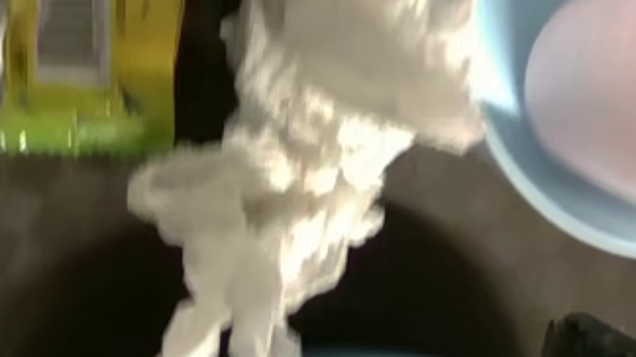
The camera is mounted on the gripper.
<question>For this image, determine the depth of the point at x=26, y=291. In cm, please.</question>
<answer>17.6</answer>
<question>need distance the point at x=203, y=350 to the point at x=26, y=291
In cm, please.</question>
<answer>7.8</answer>
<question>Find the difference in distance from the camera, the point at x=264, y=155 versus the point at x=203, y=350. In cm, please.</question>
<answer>2.5</answer>
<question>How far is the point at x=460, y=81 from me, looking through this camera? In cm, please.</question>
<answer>13.8</answer>
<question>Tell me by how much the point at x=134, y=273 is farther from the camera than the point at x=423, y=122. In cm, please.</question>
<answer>4.2</answer>
